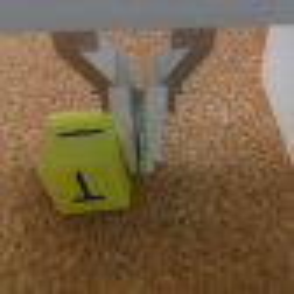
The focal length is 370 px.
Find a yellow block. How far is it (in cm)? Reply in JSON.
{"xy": [78, 162], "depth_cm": 14.7}
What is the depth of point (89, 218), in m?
0.174
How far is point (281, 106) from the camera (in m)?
0.209
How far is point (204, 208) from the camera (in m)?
0.180
